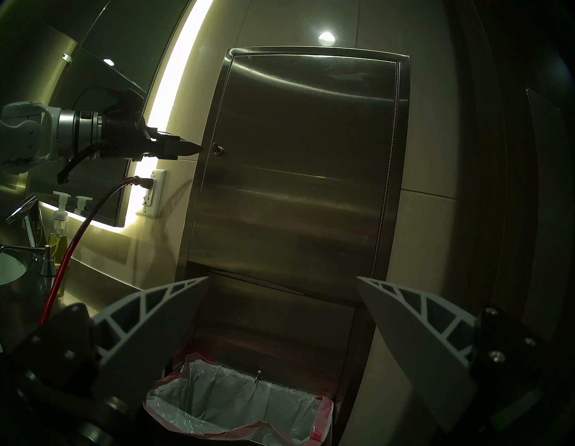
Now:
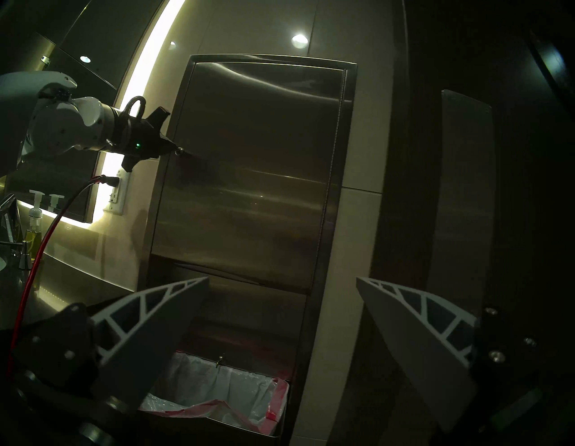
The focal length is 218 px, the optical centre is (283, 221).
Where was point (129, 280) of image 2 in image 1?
hidden
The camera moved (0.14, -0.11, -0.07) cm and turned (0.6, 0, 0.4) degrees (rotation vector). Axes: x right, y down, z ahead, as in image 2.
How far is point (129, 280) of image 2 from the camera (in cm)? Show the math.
Match in image 1: hidden, so can't triangulate
Depth by eye ≈ 51.2 cm
